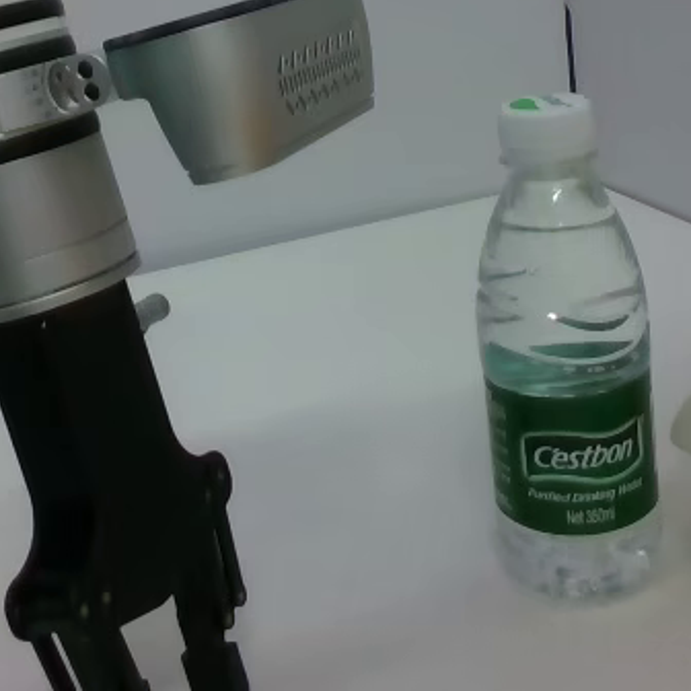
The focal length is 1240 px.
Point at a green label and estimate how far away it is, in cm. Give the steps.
Location: (576, 457)
Opposite edges: (495, 461), (653, 451)
Size in pixels = sqrt((653 - 495)^2 + (461 - 451)^2) = 158 px
Physical size: about 5.5 cm
Depth = focal length * physical size / size in pixels = 1240 * 5.5 / 158 = 43.2 cm
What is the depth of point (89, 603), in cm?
32.2
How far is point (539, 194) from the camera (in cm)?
42.2
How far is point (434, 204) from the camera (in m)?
0.940
